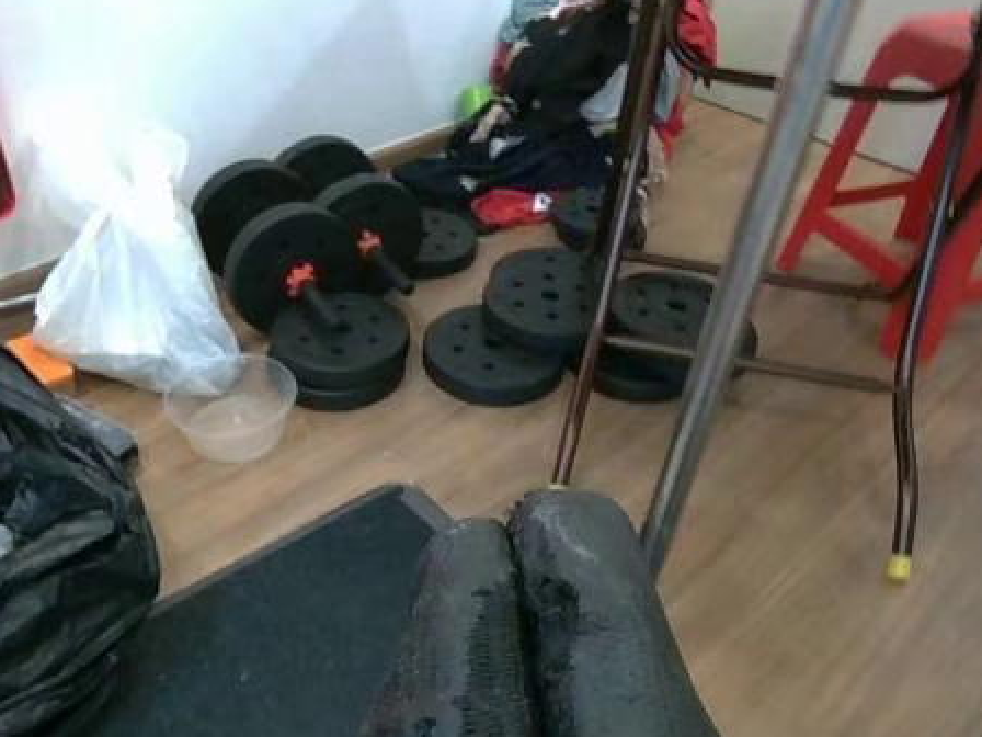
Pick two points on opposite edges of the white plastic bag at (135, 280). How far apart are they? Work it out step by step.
True span ≈ 32.8 cm
Edge pixels: (135, 134), (135, 382)
Span in the image = 382 - 134 = 248 px
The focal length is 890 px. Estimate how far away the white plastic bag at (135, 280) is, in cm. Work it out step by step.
Depth = focal length · true span / span in the image = 890 · 32.8 / 248 = 117.7 cm
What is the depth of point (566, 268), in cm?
139.6
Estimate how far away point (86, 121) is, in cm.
127.9
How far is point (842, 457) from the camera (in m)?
1.226
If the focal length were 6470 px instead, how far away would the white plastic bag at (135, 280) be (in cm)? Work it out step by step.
Depth = focal length · true span / span in the image = 6470 · 32.8 / 248 = 855.7 cm
